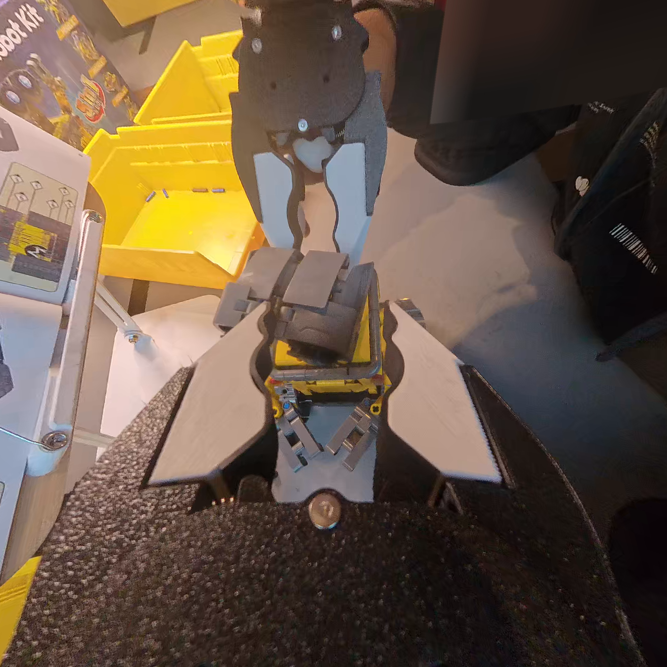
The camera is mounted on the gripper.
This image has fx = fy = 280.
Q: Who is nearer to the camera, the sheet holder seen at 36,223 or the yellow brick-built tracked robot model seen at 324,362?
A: The yellow brick-built tracked robot model.
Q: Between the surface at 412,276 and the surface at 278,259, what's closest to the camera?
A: The surface at 278,259.
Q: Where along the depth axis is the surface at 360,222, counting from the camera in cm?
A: About 18cm.
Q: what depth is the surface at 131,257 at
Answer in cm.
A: About 35cm.
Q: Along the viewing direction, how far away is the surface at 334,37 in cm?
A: About 15cm.
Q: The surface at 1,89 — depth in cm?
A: About 37cm.
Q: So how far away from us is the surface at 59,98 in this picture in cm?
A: About 43cm.
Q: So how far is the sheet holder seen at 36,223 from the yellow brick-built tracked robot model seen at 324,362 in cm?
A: About 25cm.
